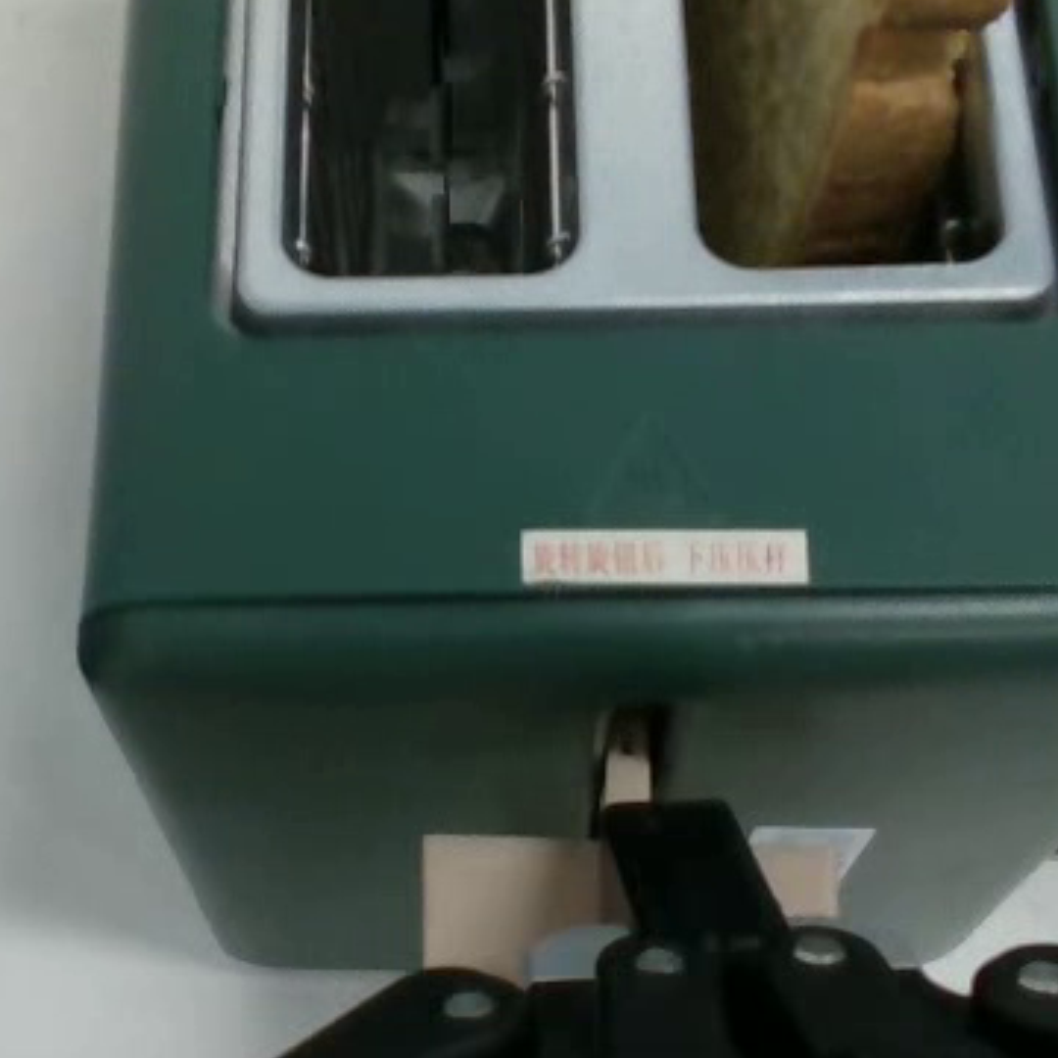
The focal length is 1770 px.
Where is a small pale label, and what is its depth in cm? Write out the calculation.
Position in the image: (668, 556)
Endpoints: (521, 558), (806, 558)
Size in pixels = 806 - 521 = 285 px
Real size ≈ 3.0 cm
Distance = focal length * real size / size in pixels = 1770 * 3.0 / 285 = 18.6 cm
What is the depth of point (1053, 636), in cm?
18.7
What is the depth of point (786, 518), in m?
0.189
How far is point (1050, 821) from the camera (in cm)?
23.4
